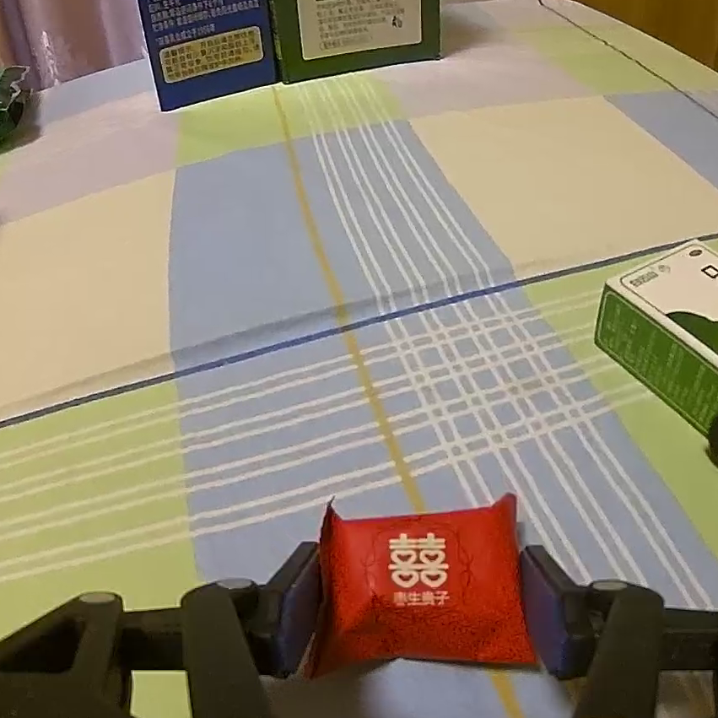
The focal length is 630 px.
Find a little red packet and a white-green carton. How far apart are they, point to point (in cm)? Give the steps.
Little red packet: at (433, 583), depth: about 13.4 cm
White-green carton: at (686, 321), depth: about 19.1 cm
Offset across the image: about 10.6 cm
Depth offset = 19.1 - 13.4 = 5.7 cm
Total distance = sqrt(offset across the image^2 + depth offset^2) = sqrt(10.6^2 + 5.7^2) = 12.0 cm
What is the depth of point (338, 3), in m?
0.364
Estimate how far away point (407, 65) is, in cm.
41.2
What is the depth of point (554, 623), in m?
0.107
